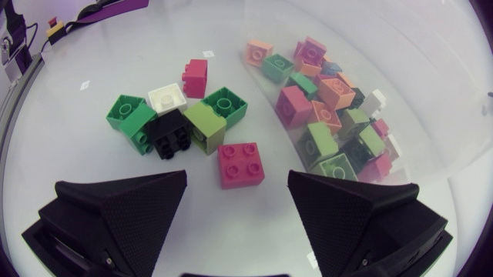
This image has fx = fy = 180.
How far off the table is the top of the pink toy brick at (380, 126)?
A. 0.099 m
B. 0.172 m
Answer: A.
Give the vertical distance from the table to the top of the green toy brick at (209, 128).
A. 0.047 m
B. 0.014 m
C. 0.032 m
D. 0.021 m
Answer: C.
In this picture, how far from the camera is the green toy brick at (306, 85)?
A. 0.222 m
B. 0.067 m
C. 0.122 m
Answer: C.
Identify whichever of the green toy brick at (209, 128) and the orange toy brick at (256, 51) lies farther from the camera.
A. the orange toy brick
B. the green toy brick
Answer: A.
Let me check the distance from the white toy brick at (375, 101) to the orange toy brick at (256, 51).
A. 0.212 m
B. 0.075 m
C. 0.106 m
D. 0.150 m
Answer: D.
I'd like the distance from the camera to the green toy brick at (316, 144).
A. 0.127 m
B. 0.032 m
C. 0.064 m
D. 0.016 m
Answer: A.
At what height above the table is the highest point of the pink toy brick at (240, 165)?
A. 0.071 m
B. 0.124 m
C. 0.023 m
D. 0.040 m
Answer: C.
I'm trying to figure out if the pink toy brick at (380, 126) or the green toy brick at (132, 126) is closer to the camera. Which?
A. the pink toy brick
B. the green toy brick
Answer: A.
